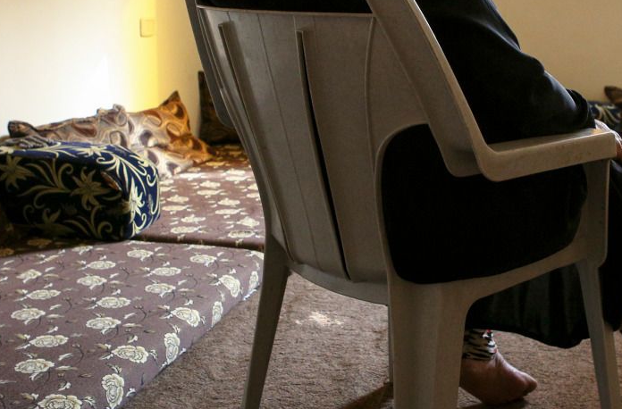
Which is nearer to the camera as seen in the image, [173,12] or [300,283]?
[300,283]

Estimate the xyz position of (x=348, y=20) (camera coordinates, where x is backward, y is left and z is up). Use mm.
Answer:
(-1357, -52, 253)

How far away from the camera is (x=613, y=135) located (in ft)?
5.13

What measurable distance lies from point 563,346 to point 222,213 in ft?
5.57

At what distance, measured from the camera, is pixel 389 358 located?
2.37 metres

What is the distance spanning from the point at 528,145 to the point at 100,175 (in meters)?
1.77

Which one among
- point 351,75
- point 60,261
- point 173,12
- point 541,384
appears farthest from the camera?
point 173,12

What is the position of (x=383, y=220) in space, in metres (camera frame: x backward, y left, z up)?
(-1.44, -0.11, -0.02)

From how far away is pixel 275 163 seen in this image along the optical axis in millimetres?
1621

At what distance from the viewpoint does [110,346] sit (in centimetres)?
219

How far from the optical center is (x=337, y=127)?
4.79ft

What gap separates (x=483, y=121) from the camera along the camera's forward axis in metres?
1.48

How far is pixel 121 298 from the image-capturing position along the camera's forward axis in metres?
2.48

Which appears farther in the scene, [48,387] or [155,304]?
[155,304]

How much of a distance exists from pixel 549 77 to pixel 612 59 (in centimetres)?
316

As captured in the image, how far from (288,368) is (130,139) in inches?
67.5

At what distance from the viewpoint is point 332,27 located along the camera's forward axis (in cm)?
138

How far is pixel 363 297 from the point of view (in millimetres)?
1605

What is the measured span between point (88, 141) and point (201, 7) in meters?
1.86

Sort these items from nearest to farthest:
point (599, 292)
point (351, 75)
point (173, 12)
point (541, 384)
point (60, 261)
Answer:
point (351, 75)
point (599, 292)
point (541, 384)
point (60, 261)
point (173, 12)

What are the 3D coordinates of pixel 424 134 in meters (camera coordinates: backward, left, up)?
(-1.41, -0.16, 0.10)

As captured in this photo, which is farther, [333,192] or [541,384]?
[541,384]

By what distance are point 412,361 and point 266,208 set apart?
0.42m
